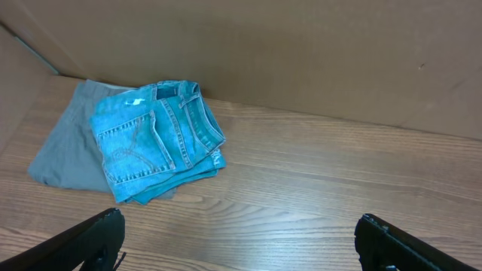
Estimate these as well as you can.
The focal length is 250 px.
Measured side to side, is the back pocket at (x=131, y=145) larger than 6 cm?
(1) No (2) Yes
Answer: 2
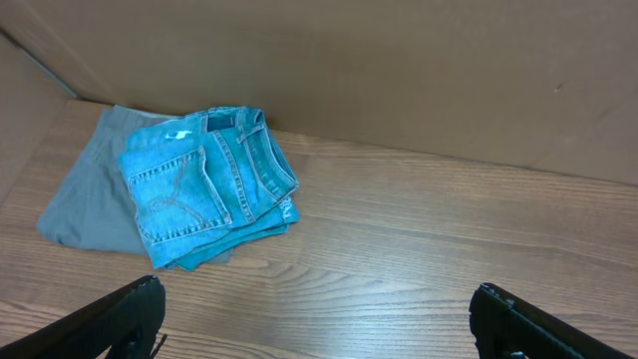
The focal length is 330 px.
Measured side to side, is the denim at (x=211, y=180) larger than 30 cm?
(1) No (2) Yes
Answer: 1
